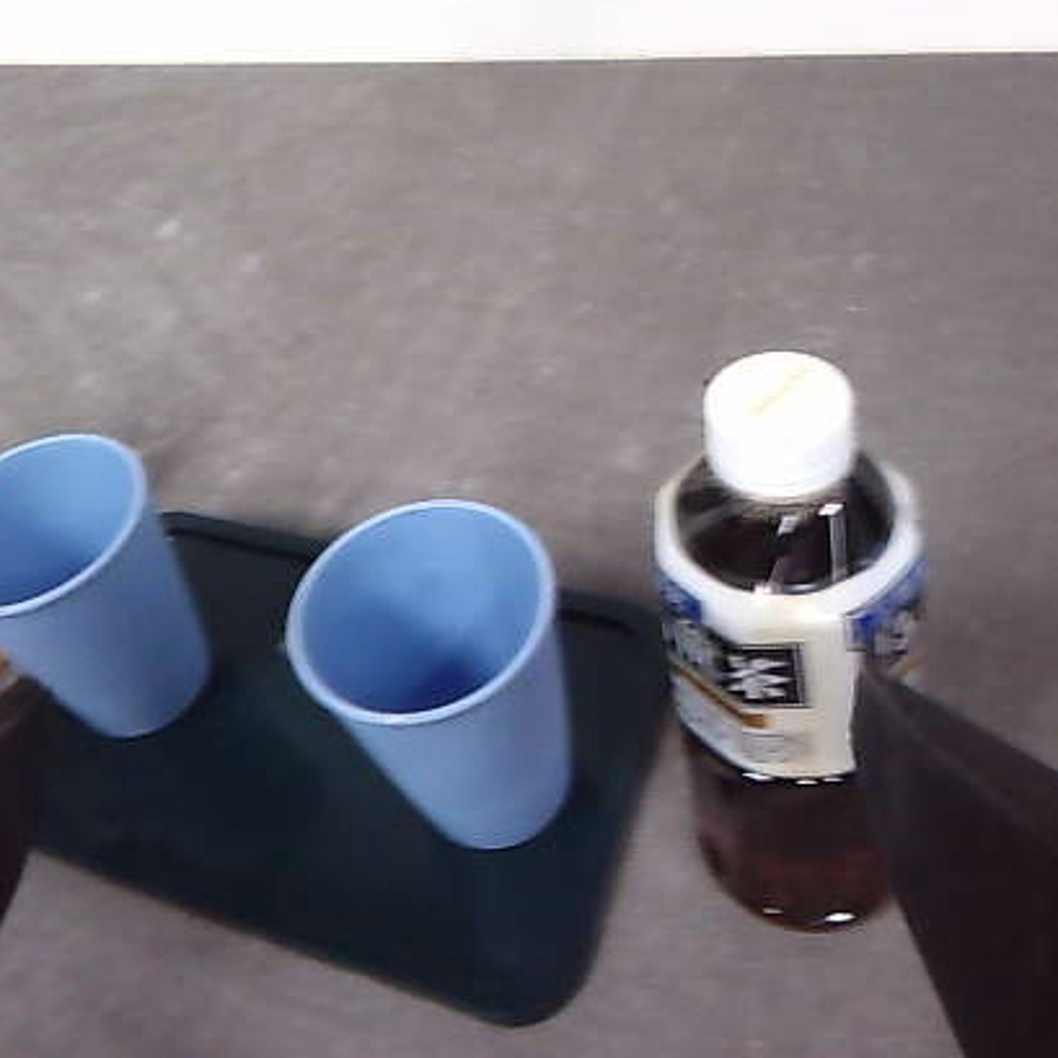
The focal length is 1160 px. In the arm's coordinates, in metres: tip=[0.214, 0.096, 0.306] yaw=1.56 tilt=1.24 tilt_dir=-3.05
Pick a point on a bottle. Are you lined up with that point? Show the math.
Bottle: at (790, 567)
Going straight down, the gripper lands: below the image
Offset right in the image: about 0.048 m
Offset up in the image: about 0.102 m
Image right, in the arm's axes = (cos(yaw), sin(yaw)) = (cos(1.56), sin(1.56)) = (0.011, 1.000)
Image up, in the arm's axes = (-sin(yaw), cos(yaw)) = (-1.000, 0.011)
Move = offset right * image right + offset up * image up = 0.048 * (0.011, 1.000) + 0.102 * (-1.000, 0.011) = (-0.101, 0.049) m
New position = tip + move = (0.214, 0.096) + (-0.101, 0.049) = (0.113, 0.145) m
Distance to move = sqrt((-0.101)^2 + 0.049^2) = 0.112 m
Lined up (within 0.02 m)? 0.112 >= 0.02, so no
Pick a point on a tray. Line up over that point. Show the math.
Tray: at (244, 813)
Going straight down, the gripper lands: below the image
Offset right in the image: about -0.151 m
Offset up in the image: about 0.159 m
Image right, in the arm's axes = (cos(yaw), sin(yaw)) = (cos(1.56), sin(1.56)) = (0.011, 1.000)
Image up, in the arm's axes = (-sin(yaw), cos(yaw)) = (-1.000, 0.011)
Move = offset right * image right + offset up * image up = -0.151 * (0.011, 1.000) + 0.159 * (-1.000, 0.011) = (-0.161, -0.149) m
New position = tip + move = (0.214, 0.096) + (-0.161, -0.149) = (0.053, -0.053) m
Distance to move = sqrt((-0.161)^2 + (-0.149)^2) = 0.219 m
Already lined up (within 0.02 m)? 0.219 >= 0.02, so no
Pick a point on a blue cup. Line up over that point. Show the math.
Blue cup: at (45, 552)
Going straight down, the gripper lands: below the image
Offset right in the image: about -0.217 m
Offset up in the image: about 0.240 m
Image right, in the arm's axes = (cos(yaw), sin(yaw)) = (cos(1.56), sin(1.56)) = (0.011, 1.000)
Image up, in the arm's axes = (-sin(yaw), cos(yaw)) = (-1.000, 0.011)
Move = offset right * image right + offset up * image up = -0.217 * (0.011, 1.000) + 0.240 * (-1.000, 0.011) = (-0.242, -0.214) m
New position = tip + move = (0.214, 0.096) + (-0.242, -0.214) = (-0.028, -0.118) m
Distance to move = sqrt((-0.242)^2 + (-0.214)^2) = 0.323 m
Already lined up (within 0.02 m)? 0.323 >= 0.02, so no
